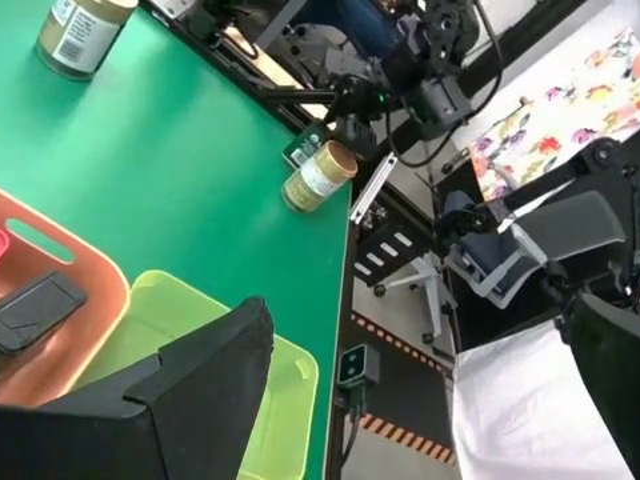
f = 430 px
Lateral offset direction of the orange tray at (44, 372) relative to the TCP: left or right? left
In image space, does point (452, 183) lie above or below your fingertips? above
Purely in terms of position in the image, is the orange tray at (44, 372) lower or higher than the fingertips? lower
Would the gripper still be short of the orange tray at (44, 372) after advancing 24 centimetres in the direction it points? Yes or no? no
